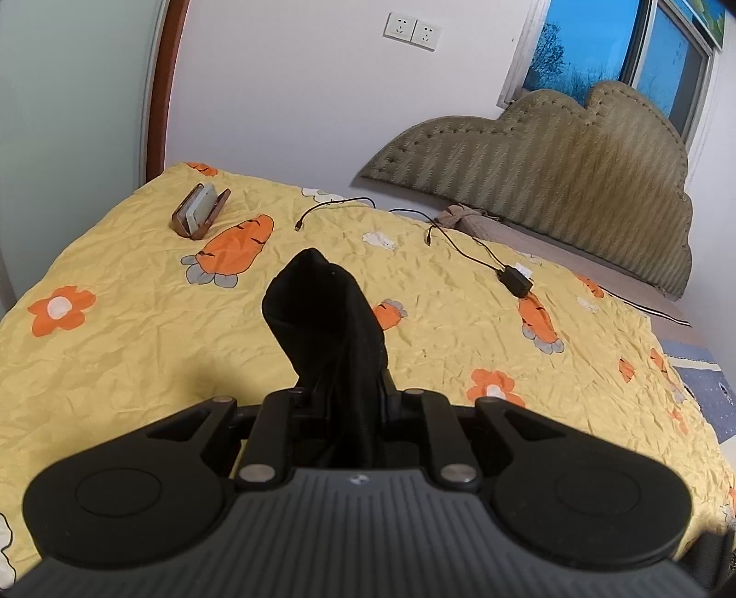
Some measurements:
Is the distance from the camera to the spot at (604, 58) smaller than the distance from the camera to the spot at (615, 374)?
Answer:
No
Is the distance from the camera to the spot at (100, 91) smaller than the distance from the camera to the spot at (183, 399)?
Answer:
No
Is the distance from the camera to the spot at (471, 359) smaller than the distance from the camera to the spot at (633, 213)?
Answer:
Yes
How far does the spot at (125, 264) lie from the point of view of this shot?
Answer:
16.0 inches
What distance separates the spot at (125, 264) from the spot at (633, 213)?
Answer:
69.8 inches
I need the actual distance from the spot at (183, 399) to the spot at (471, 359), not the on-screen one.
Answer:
15.1 inches
